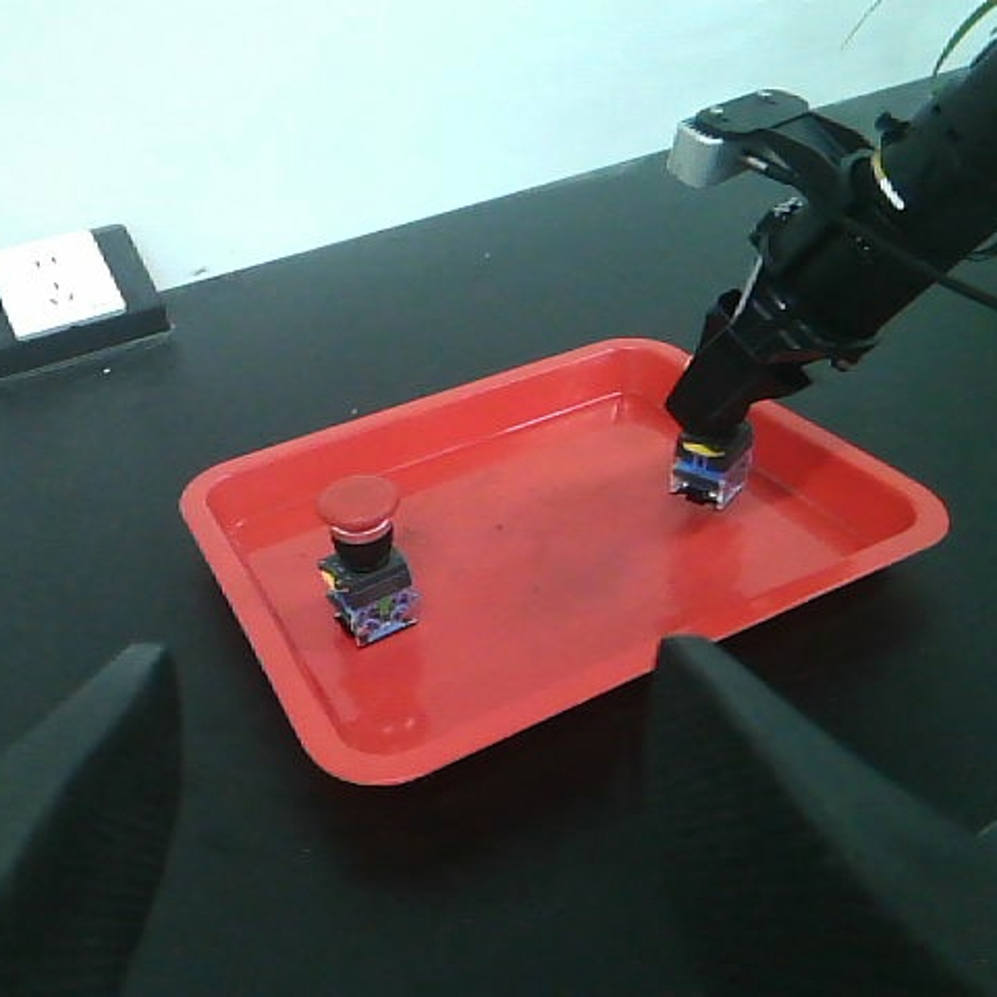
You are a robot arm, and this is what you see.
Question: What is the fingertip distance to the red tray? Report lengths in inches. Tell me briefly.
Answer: The gap is 17.2 inches.

